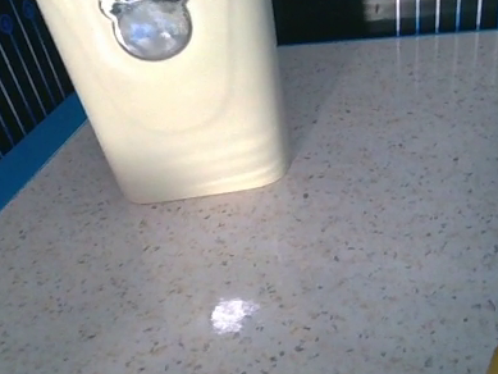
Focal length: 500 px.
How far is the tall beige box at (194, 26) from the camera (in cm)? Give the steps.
Real span ≈ 11.9 cm
Endpoints: (57, 43), (271, 18)
Apparent span = sqrt((271 - 57)^2 + (43 - 18)^2) = 215 px
Distance from the camera = focal length * real span / apparent span = 500 * 11.9 / 215 = 27.7 cm
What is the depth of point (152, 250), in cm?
29.6
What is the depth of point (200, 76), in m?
0.277
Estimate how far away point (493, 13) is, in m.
0.476
